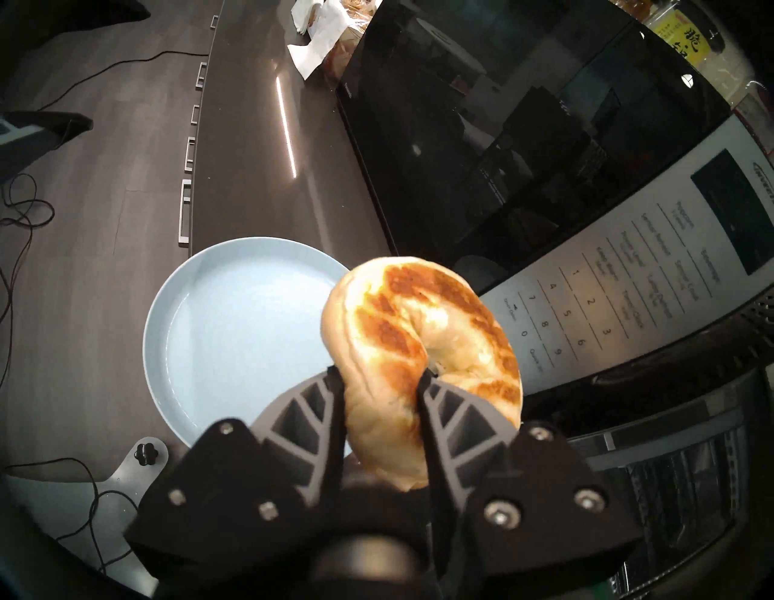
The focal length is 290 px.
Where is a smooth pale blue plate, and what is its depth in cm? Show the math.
Pixel: (234, 336)
Edges: (150, 392), (333, 258)
Apparent span = sqrt((333 - 150)^2 + (392 - 258)^2) = 227 px
Physical span: about 17.5 cm
Depth = focal length * physical span / apparent span = 290 * 17.5 / 227 = 22.4 cm
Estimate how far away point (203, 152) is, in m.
0.280
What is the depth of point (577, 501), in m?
0.049
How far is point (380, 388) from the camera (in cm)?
9.1
